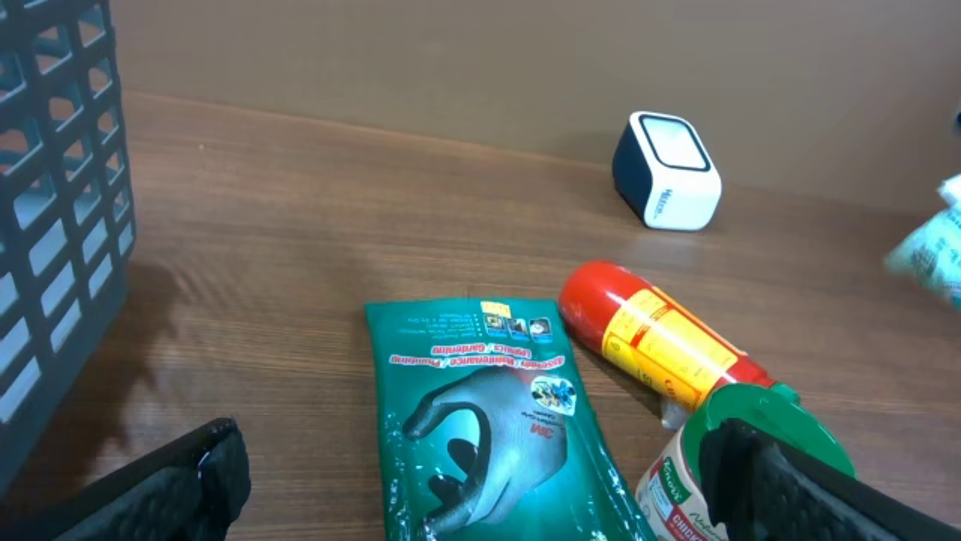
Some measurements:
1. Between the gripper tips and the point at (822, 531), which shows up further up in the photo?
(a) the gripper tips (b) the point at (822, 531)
(a)
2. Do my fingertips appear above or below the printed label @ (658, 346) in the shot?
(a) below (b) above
(a)
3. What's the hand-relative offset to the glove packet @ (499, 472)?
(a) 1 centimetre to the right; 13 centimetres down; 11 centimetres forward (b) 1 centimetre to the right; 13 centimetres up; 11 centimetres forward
(a)
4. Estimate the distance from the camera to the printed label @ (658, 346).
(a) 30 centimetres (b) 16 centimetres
(a)
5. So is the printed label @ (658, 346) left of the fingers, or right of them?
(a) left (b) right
(b)
